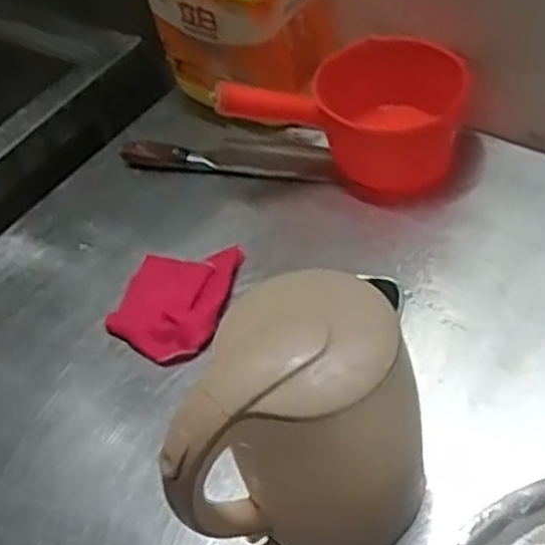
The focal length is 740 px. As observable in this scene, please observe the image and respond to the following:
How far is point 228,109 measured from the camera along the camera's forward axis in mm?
887

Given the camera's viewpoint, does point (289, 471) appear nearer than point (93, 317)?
Yes

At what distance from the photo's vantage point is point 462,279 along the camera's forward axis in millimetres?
812

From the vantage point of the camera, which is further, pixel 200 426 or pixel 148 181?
pixel 148 181

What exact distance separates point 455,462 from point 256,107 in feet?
1.535

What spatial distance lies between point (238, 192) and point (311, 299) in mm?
463

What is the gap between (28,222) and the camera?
97.8cm

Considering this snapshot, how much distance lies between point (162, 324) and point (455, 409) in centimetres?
32.7

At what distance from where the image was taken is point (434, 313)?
30.09 inches

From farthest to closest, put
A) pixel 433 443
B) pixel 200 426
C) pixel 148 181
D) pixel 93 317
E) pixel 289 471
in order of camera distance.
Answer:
pixel 148 181
pixel 93 317
pixel 433 443
pixel 289 471
pixel 200 426

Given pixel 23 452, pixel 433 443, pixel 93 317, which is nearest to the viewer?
pixel 433 443

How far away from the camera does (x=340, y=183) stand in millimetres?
956

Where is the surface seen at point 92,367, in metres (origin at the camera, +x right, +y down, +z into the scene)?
(-0.188, 0.104, 0.812)

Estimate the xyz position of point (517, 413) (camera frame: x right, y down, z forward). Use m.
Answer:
(0.244, 0.139, 0.701)

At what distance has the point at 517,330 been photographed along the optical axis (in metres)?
0.766

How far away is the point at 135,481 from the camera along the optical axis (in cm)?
69.8

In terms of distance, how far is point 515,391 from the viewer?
2.359ft

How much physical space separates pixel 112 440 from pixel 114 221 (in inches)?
12.84

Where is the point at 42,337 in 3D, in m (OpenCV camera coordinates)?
(-0.251, 0.077, 0.862)

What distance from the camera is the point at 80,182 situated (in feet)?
3.307

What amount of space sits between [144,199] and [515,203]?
0.459 meters

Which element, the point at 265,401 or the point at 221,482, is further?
the point at 221,482

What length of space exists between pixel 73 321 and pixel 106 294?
4.8cm
